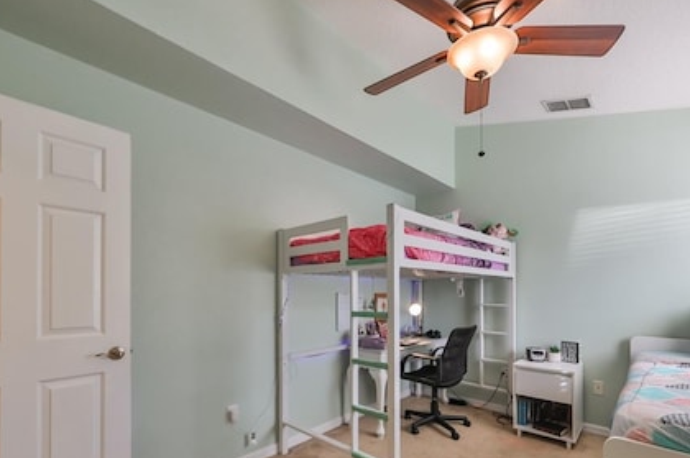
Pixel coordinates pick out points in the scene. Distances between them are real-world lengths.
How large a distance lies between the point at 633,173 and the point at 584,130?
55 cm

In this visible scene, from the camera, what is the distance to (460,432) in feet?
10.0

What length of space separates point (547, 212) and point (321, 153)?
2.13 meters

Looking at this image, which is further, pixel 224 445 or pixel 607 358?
pixel 607 358

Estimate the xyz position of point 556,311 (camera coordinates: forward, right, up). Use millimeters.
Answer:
(3449, 1908, -761)

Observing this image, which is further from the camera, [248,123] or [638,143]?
[638,143]

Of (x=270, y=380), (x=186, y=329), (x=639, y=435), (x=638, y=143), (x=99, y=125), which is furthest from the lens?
(x=638, y=143)

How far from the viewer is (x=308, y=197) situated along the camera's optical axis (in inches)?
125

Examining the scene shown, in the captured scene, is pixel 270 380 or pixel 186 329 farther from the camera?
pixel 270 380

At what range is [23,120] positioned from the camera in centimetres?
172

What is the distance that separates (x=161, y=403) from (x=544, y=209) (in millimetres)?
3421

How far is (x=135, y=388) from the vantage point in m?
2.04

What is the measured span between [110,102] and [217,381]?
1.70 metres

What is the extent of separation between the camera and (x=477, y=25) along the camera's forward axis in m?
1.80

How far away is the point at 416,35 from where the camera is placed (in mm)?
2605

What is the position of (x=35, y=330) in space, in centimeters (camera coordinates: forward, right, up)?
(165, -131, -44)

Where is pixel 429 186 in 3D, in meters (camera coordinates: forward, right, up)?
(4.09, 0.87, 0.41)

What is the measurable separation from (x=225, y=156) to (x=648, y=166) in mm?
3281

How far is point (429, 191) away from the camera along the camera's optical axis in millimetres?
4259

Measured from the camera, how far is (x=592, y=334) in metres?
3.25

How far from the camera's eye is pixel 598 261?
3.30 metres

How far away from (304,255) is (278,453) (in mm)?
1439

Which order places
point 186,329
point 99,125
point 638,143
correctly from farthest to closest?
point 638,143, point 186,329, point 99,125
